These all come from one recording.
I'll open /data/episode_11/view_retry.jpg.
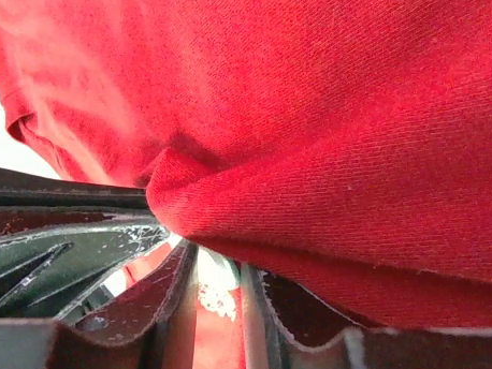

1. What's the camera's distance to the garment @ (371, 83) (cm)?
8.5
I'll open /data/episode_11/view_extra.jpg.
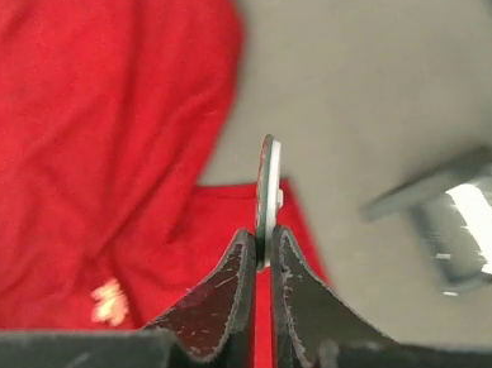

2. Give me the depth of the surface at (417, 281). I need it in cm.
34.0
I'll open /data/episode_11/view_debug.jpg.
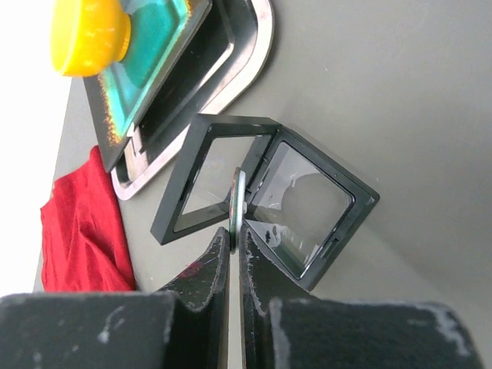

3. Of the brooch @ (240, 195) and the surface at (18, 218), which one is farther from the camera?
surface at (18, 218)
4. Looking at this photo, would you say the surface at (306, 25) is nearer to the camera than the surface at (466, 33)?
Nope.
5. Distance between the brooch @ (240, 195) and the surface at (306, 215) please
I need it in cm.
4.9
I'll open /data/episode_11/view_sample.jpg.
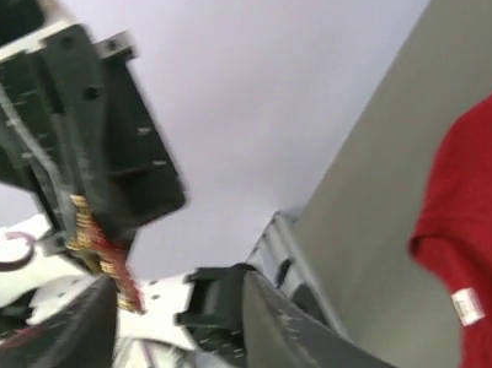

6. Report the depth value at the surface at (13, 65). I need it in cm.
21.6
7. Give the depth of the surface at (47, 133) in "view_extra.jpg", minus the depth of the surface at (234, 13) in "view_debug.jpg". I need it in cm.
31.3
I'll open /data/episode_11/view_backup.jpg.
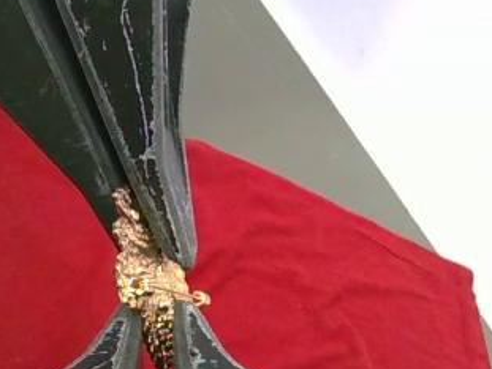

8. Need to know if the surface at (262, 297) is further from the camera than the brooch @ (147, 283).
Yep.
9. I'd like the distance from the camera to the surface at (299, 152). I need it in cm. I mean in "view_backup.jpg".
66.7
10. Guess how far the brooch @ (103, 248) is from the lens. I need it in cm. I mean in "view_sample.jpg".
15.5
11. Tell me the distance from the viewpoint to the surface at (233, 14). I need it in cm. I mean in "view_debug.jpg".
23.0
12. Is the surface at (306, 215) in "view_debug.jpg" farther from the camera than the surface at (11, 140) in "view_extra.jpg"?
Nope.
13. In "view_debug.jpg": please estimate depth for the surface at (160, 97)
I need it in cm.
30.0
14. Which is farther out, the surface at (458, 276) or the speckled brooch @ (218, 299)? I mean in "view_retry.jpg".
speckled brooch @ (218, 299)
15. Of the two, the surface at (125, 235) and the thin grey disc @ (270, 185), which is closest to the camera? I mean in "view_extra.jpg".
thin grey disc @ (270, 185)
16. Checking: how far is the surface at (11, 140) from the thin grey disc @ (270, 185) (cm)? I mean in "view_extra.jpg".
52.5
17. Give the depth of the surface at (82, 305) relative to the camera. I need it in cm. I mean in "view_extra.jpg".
54.1
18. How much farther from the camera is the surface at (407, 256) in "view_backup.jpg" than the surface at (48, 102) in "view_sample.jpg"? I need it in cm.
44.9
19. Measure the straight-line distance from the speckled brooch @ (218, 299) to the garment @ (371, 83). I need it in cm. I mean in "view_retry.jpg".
12.3
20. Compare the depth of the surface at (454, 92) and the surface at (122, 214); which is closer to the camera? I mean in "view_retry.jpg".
surface at (454, 92)
